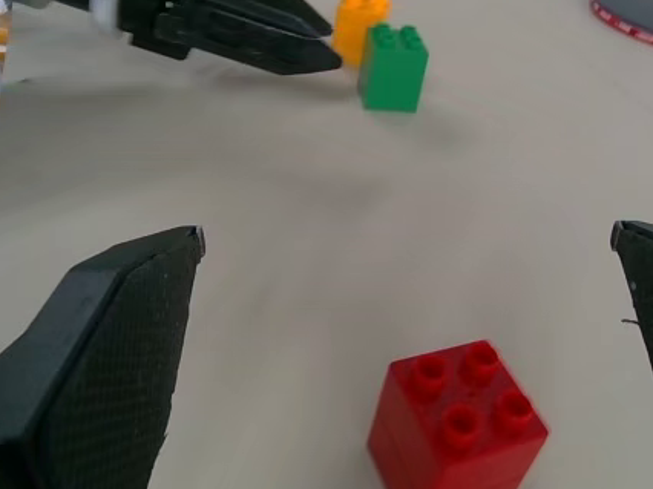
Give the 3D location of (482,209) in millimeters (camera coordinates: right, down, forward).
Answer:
(73, -17, 278)

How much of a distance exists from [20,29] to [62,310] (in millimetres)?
351

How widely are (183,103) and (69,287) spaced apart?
0.260 m

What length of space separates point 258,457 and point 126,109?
7.83 inches

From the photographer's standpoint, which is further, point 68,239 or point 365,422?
point 68,239

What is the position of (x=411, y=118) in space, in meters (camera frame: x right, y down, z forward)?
(0.048, -0.072, 0.338)

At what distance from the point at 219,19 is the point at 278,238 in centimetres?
11.5

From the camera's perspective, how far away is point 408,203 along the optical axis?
0.905 ft

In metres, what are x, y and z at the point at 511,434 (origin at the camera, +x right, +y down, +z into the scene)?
(0.044, 0.045, 0.144)

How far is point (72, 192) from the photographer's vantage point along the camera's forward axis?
25.7cm

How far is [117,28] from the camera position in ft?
0.967

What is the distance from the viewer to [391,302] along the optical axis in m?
0.226

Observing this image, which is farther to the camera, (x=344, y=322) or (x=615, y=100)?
(x=615, y=100)

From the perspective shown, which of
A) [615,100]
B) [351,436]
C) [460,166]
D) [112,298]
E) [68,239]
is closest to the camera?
[112,298]

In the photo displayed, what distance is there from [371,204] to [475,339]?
83 millimetres

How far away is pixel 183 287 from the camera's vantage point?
0.308 ft

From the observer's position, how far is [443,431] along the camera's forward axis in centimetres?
14.2

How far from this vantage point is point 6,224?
0.240m

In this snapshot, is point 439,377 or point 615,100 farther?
point 615,100

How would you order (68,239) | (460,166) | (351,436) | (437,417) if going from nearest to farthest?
(437,417) → (351,436) → (68,239) → (460,166)

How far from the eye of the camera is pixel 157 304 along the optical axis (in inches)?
3.36

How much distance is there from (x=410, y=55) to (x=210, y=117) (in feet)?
0.362

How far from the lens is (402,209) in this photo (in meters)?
0.271
